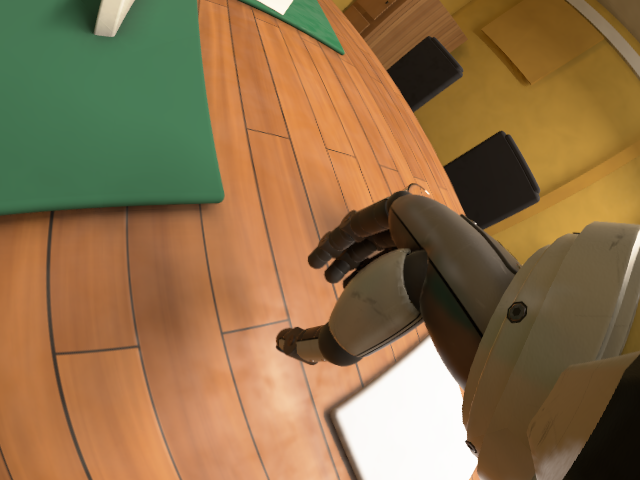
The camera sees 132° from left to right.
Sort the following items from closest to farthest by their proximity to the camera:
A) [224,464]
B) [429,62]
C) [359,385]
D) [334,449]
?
[224,464] → [334,449] → [359,385] → [429,62]

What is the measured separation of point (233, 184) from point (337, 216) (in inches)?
4.95

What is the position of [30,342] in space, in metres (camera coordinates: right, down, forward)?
(-0.173, 0.061, 0.092)

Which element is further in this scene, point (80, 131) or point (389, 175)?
point (389, 175)

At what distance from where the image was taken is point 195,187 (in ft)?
0.619

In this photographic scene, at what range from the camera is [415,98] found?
1.572 meters

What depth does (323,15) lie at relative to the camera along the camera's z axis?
0.672 m

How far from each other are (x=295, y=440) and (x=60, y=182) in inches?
9.82

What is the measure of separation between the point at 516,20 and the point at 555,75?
0.839 m

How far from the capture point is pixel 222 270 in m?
0.202

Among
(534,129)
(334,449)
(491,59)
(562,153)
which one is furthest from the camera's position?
(491,59)

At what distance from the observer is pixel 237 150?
0.258 m

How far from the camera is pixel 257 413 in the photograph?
17.0 cm

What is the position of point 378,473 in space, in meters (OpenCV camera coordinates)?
(0.054, 0.217, 0.189)

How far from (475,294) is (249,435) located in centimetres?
18.4

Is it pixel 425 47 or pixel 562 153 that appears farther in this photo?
pixel 562 153

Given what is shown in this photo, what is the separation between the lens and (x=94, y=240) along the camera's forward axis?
14.4cm

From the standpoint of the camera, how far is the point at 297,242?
26.1 centimetres

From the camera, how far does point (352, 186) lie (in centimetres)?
36.0

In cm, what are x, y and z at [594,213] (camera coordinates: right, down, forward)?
(265.0, -25.6, 173.1)

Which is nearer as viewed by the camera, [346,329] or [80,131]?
[346,329]

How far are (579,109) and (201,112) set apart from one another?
3363 mm

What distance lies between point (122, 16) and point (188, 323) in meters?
0.324
